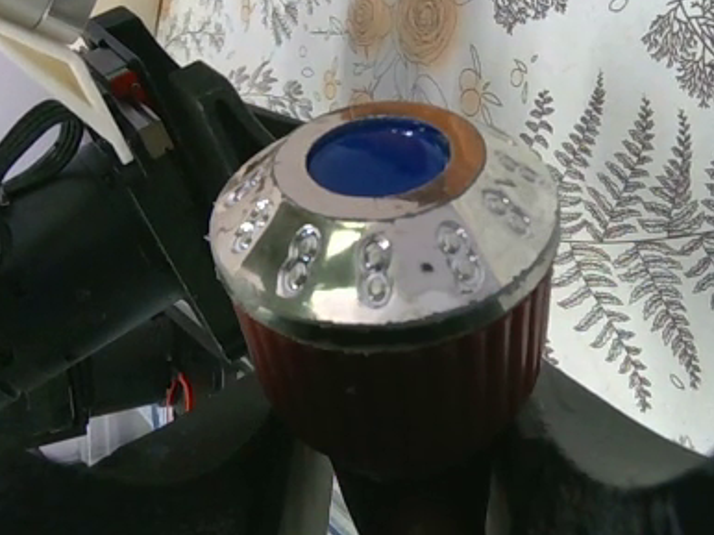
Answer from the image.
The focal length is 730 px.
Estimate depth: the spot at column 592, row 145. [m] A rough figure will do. The depth is 0.22m.
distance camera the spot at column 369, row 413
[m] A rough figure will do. Depth: 0.07m.
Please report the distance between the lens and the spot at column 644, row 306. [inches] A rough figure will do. The spot at column 644, row 306 sits about 8in away.
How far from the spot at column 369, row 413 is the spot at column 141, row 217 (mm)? My estimate is 153mm.
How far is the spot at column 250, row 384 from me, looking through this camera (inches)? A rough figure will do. The camera is 4in from the spot at column 250, row 384.
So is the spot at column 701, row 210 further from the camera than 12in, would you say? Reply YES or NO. NO
